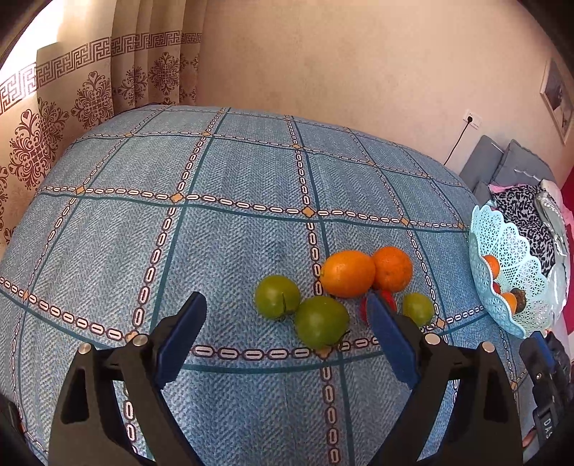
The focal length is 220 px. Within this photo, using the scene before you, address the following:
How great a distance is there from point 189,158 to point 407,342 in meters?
0.26

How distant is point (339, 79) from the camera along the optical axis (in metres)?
0.83

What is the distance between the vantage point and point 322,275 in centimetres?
15.8

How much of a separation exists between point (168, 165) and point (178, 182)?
0.04 metres

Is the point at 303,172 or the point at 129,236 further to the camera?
the point at 303,172

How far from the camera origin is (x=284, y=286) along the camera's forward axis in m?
0.14

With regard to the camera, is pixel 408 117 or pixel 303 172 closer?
pixel 303 172

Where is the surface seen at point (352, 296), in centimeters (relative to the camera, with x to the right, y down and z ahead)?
(5.2, 4.7, 15.7)

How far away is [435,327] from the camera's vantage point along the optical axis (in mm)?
161

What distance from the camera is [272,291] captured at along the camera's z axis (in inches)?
5.25

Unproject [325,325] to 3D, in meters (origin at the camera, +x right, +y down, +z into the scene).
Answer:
(0.025, 0.054, 0.123)

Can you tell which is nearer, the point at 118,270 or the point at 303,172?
the point at 118,270

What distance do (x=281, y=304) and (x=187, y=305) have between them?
58 millimetres

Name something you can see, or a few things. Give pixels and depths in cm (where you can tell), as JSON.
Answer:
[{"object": "red tomato", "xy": [389, 297]}, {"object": "curtain", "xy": [71, 107]}, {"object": "blue checked tablecloth", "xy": [233, 243], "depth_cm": 17.5}]

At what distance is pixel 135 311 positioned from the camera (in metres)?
0.12

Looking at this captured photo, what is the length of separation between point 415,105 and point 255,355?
1309mm

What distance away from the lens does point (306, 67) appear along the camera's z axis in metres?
0.79

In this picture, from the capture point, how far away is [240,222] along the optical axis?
0.19 m
